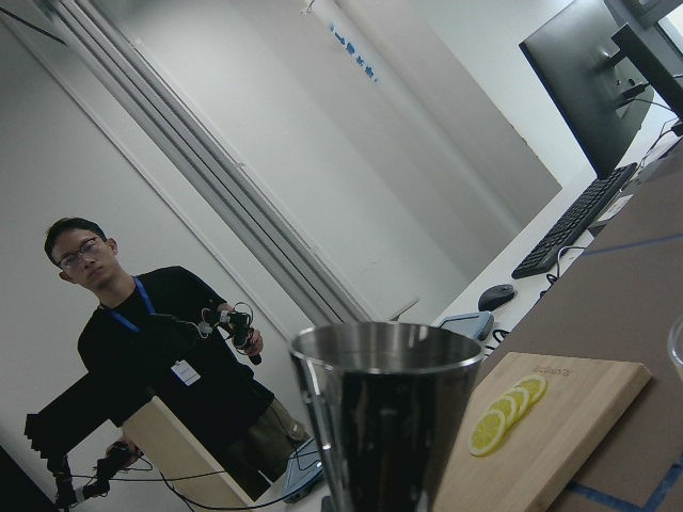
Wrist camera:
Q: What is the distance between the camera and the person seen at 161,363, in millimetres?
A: 1236 millimetres
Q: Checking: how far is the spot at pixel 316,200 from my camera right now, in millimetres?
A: 2776 millimetres
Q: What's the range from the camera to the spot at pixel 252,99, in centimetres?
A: 277.2 centimetres
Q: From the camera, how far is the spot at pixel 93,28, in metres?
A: 0.690 metres
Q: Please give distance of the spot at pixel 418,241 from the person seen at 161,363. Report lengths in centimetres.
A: 192.3 centimetres
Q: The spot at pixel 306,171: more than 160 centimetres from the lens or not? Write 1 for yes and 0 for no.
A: 1
